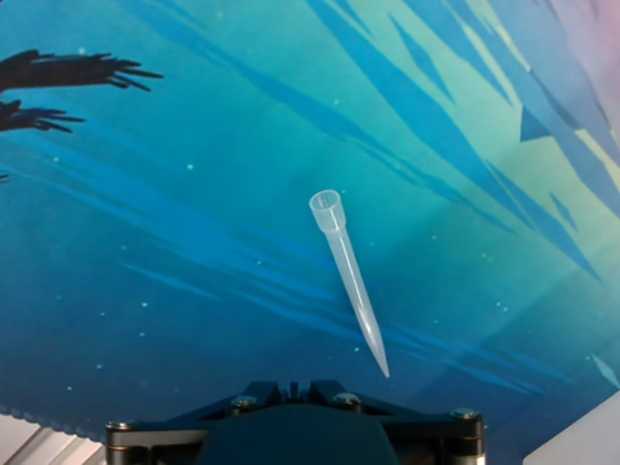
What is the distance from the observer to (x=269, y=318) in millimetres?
326

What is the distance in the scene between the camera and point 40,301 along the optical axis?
28.7cm

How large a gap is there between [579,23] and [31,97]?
0.774 feet

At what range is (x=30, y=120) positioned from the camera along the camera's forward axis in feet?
0.775

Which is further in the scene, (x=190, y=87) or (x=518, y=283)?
(x=518, y=283)

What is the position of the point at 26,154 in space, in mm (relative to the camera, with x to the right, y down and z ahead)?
(-119, -33, 244)

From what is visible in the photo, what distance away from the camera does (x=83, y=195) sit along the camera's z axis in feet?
0.852

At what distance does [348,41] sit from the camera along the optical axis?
0.247 m

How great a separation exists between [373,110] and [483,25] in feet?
0.190

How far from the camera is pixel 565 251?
13.65 inches

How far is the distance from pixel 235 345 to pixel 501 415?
0.721 ft

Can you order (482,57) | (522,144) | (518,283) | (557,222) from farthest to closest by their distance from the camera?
(518,283) → (557,222) → (522,144) → (482,57)

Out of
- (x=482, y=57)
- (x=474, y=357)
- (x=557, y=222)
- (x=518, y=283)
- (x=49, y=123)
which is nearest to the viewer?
(x=49, y=123)

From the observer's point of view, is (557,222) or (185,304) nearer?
(185,304)

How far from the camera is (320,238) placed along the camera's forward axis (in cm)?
30.3

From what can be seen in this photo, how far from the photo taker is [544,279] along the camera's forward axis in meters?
0.357

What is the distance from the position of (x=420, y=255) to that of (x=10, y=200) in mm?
206

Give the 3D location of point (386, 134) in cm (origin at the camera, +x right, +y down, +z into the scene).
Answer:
(3.6, -4.6, 27.6)

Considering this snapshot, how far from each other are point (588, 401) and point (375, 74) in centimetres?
32.7

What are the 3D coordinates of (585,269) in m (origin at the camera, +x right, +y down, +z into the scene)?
(0.168, 0.022, 0.360)

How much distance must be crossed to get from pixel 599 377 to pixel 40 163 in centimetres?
39.8

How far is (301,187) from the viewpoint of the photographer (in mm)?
282

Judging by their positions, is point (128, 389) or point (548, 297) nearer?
point (128, 389)
